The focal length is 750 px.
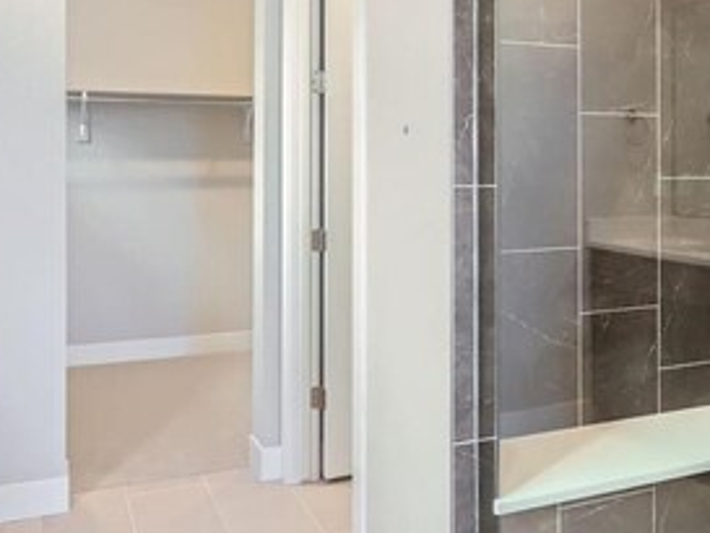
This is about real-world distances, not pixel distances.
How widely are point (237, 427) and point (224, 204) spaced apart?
1907mm

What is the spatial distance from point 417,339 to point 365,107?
0.70m

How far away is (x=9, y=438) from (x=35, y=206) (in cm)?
83

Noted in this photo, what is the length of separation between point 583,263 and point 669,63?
0.53 m

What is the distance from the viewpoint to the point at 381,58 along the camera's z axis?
6.84 feet

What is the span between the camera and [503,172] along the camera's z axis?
5.93 feet

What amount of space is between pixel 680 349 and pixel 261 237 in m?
1.74

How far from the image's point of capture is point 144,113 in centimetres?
489

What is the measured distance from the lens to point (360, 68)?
219 cm

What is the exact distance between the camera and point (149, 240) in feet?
16.4

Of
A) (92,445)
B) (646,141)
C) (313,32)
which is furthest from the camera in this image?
(92,445)

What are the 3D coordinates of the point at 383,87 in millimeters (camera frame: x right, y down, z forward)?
(82, -511, 2079)

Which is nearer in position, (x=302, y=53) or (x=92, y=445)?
(x=302, y=53)

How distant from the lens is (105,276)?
16.1 feet

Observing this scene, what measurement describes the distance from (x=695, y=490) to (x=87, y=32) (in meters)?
4.22

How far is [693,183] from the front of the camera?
1593 mm

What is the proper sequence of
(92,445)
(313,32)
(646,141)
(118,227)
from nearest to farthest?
(646,141) → (313,32) → (92,445) → (118,227)

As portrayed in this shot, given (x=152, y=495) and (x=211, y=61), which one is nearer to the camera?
(x=152, y=495)

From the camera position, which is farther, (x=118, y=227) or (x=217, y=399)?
(x=118, y=227)

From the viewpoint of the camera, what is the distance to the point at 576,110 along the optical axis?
181 cm

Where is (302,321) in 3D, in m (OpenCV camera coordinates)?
(-0.20, 0.21, 3.01)

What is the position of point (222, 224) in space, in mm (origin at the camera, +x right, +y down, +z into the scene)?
(-907, -302, 5183)

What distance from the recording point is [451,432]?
5.97 feet
